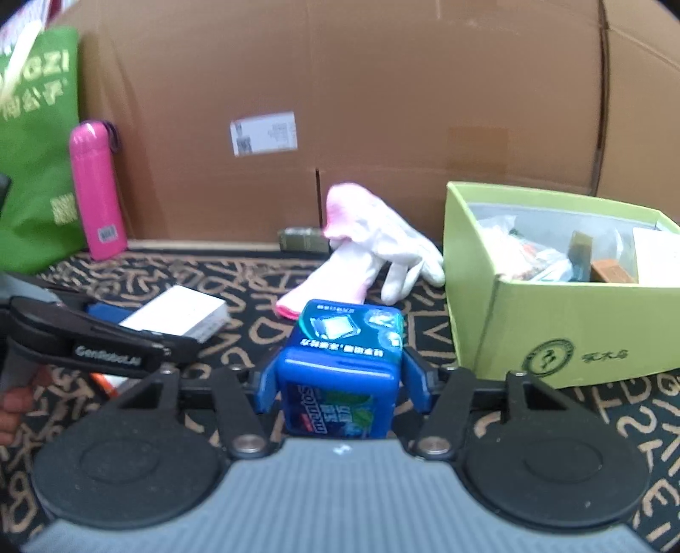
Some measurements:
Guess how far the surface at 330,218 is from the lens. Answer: Approximately 11.5 inches
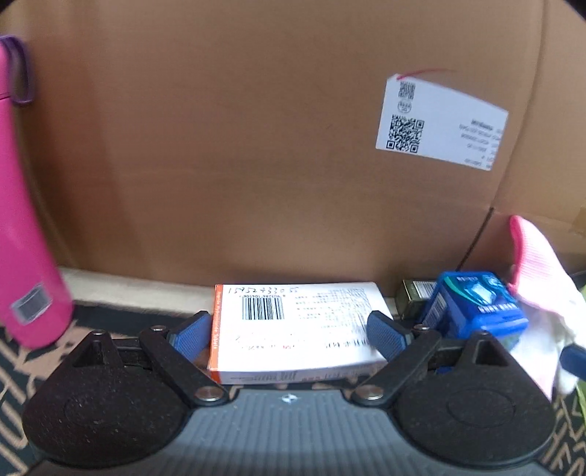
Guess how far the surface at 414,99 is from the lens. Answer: Approximately 4.1 inches
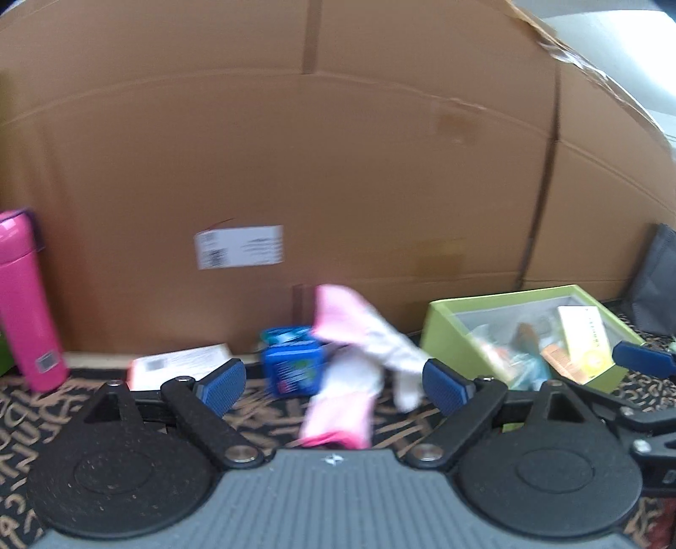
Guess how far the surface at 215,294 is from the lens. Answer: Approximately 12.2 inches
